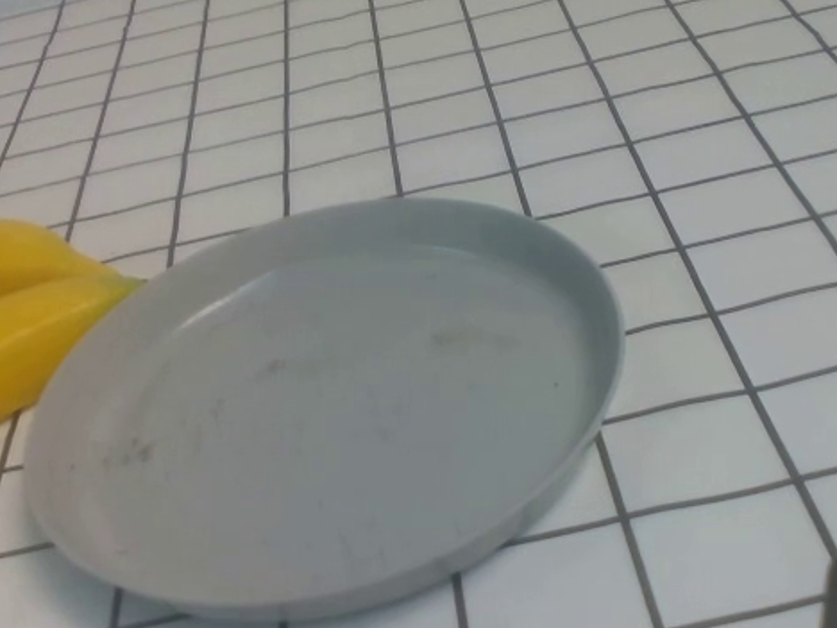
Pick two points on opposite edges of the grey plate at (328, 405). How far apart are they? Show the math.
Real size ≈ 18.8 cm
Edge pixels: (30, 505), (621, 323)
Apparent size = √((621 − 30)² + (505 − 323)²) = 618 px
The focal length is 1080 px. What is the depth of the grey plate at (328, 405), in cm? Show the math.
Depth = focal length × real size ÷ apparent size = 1080 × 18.8 ÷ 618 = 32.9 cm
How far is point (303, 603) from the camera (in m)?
0.280
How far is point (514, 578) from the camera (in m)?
0.295
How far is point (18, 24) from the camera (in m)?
0.706
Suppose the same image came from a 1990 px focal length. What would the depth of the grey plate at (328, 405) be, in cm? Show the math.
Depth = focal length × real size ÷ apparent size = 1990 × 18.8 ÷ 618 = 60.5 cm
